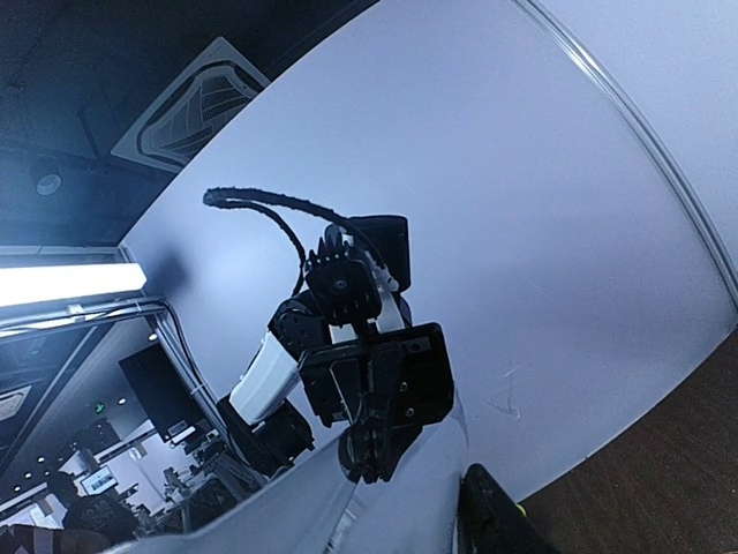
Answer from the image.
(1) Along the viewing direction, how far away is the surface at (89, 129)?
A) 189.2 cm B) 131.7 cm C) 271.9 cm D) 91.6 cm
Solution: A)
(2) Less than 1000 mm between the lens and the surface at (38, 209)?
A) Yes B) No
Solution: B)
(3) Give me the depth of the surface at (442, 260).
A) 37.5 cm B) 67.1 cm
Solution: B)
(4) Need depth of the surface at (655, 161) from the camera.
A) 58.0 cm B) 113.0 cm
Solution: A)
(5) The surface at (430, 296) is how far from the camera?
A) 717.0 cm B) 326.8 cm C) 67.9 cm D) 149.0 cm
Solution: C)
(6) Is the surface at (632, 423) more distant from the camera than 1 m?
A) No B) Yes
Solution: A)
